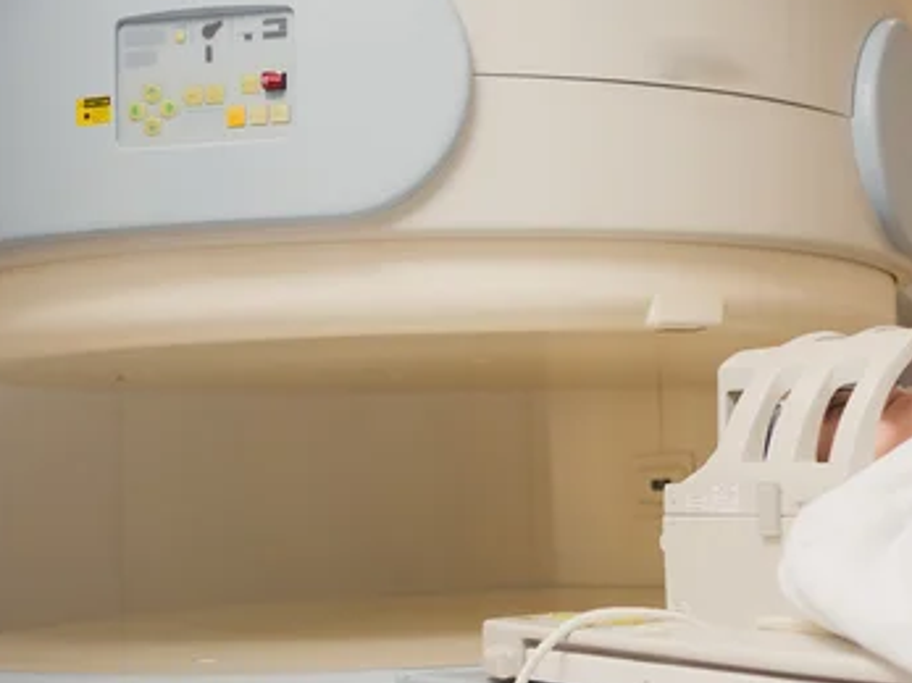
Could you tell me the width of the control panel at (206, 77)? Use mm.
Roughly 290 millimeters.
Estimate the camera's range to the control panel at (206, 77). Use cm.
Roughly 416.7 centimeters.
